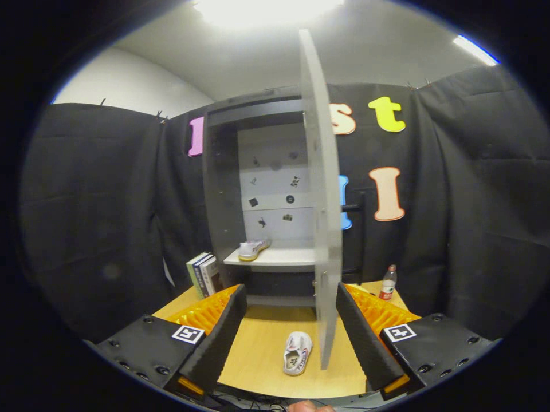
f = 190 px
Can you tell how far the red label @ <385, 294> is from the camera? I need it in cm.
59.8 cm
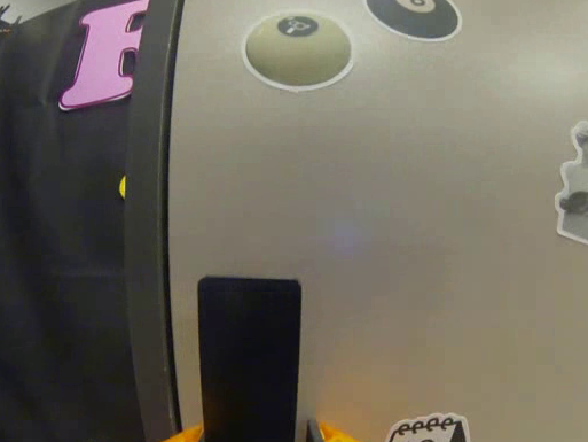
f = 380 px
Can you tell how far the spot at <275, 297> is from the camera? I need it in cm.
11.2 cm
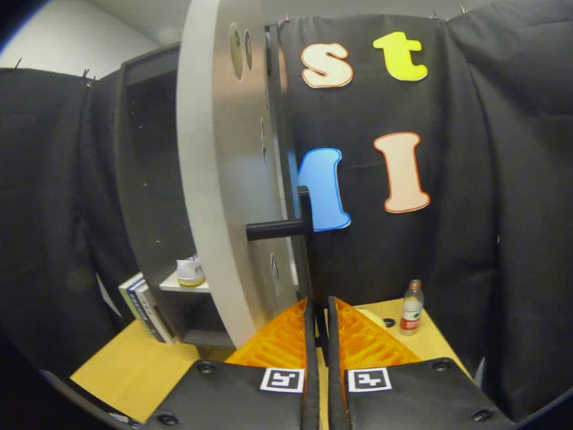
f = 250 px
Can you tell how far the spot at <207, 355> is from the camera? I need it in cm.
61.2 cm
